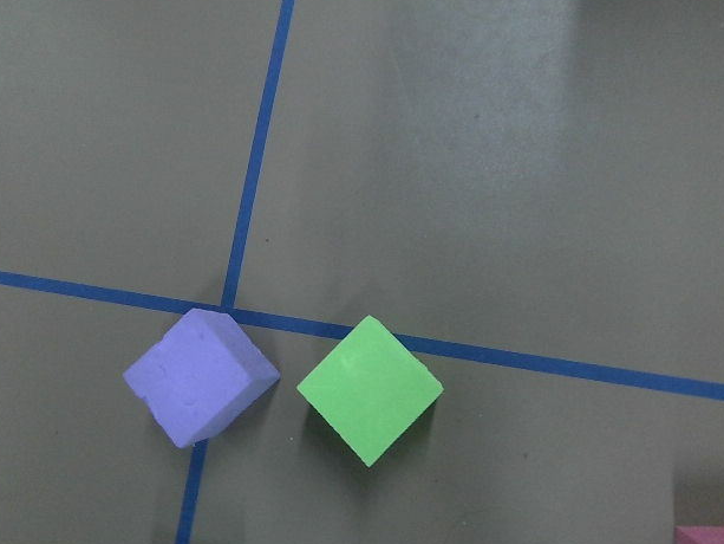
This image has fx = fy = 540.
Along the camera's viewing axis, the point at (84, 319) is 404 mm out.
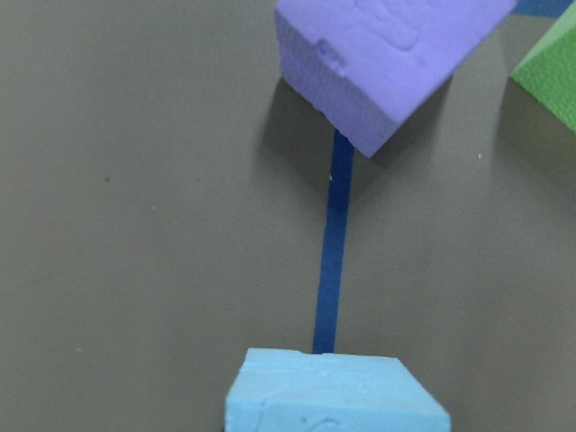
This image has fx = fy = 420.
Along the camera's viewing axis, the point at (297, 65) is 166 mm out.
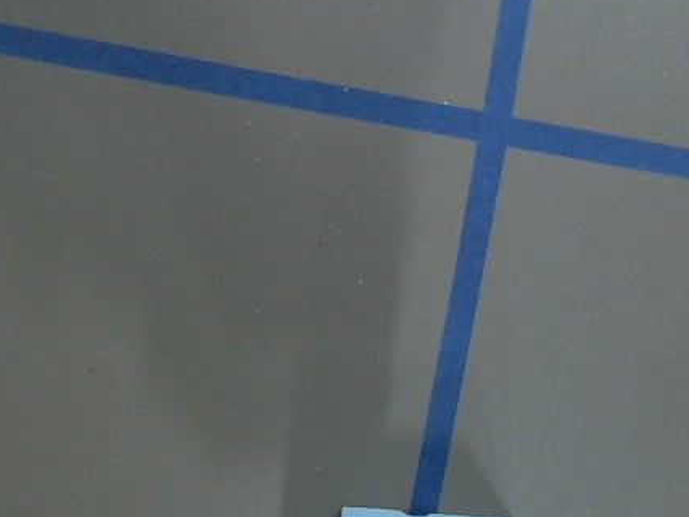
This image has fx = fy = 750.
Along the camera's viewing axis, the point at (469, 102) is 252 mm out.
